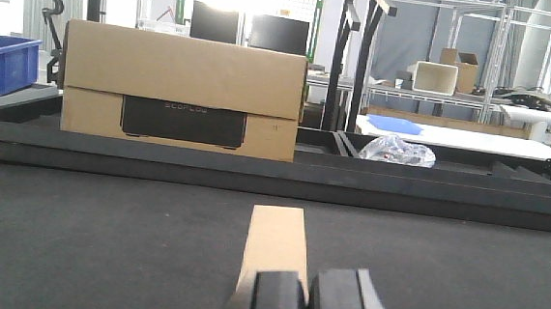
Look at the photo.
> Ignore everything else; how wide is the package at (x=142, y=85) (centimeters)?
Approximately 21.7 cm
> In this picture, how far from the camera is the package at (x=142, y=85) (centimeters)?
Approximately 96.0 cm
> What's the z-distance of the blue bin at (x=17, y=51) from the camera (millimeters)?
Approximately 1751 mm
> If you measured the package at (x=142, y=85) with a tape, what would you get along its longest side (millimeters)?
Approximately 472 mm
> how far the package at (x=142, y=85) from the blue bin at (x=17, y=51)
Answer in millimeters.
Approximately 1102 mm
